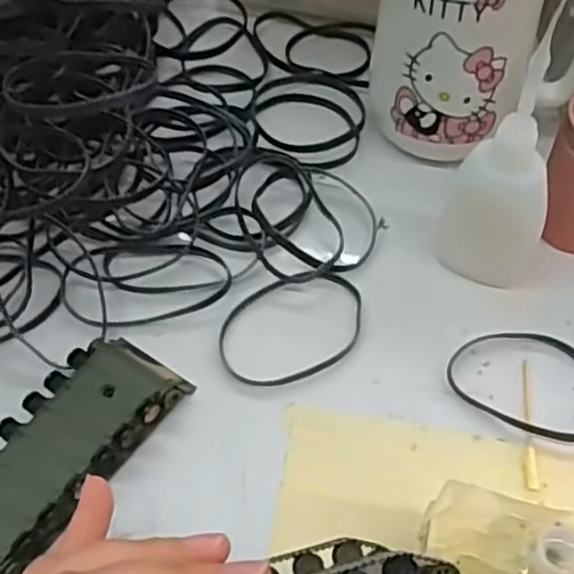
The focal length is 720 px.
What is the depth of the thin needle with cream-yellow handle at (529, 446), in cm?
29.3
